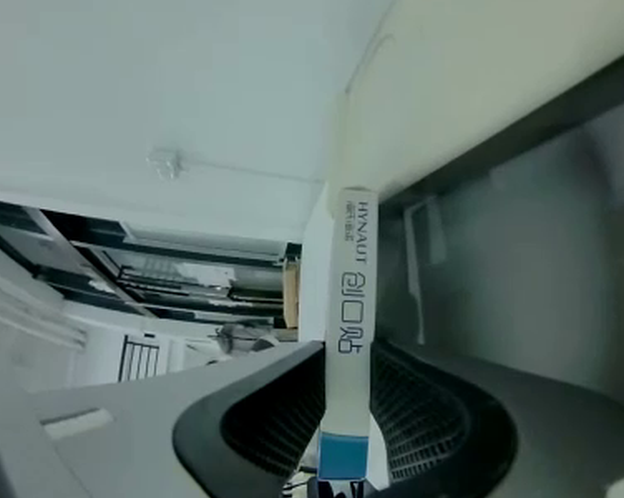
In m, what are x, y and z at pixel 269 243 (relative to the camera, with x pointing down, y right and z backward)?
(-0.041, -0.312, -1.852)

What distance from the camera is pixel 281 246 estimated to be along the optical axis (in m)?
1.901

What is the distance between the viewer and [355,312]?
4.29 inches

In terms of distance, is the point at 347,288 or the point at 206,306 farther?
the point at 206,306

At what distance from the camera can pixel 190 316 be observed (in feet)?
12.717

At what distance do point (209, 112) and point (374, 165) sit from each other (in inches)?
23.50

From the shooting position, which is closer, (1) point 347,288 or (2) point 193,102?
(1) point 347,288

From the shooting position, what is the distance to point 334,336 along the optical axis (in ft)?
0.359

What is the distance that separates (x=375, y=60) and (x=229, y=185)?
0.735 m

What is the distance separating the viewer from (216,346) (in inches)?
159.58

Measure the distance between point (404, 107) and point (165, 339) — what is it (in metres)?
5.274

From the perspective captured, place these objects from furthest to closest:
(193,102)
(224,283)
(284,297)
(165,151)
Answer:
(224,283) > (284,297) > (165,151) > (193,102)

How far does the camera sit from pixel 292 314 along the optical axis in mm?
1068

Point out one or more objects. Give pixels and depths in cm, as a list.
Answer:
- package (349, 299): 11.0 cm

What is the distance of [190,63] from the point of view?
1.486 feet

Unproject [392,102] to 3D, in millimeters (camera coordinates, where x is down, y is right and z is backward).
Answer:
(-86, 46, -126)

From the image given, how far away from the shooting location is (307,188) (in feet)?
2.684

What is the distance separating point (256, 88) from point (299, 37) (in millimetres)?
159
